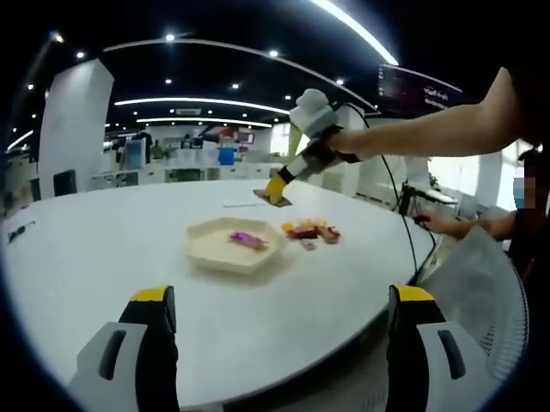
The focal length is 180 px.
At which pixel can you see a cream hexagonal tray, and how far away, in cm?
[225, 253], 33.7 cm

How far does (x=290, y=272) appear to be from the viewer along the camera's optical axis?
0.309 metres

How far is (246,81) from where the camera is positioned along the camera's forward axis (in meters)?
3.394

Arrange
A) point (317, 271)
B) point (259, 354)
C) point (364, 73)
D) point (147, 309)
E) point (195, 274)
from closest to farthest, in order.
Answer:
point (147, 309), point (259, 354), point (195, 274), point (317, 271), point (364, 73)

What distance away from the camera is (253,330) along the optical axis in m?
0.182

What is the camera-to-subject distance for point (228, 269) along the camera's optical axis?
275mm

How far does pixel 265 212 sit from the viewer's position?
0.628 meters

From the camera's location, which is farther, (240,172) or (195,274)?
(240,172)

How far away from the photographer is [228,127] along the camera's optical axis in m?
5.509

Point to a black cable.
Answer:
[402,215]

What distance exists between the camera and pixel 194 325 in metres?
0.170

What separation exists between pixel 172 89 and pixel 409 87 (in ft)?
16.031

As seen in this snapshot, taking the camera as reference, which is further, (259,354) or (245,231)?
(245,231)

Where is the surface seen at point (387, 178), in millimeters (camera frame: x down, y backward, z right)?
(-800, -4142, 2782)

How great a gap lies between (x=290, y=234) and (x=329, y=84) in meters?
4.109

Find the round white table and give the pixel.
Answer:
[102, 249]

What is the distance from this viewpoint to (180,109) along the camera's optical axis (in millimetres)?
4704

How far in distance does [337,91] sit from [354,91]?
42.8cm

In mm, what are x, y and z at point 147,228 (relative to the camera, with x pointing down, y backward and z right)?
(52, -389, -359)
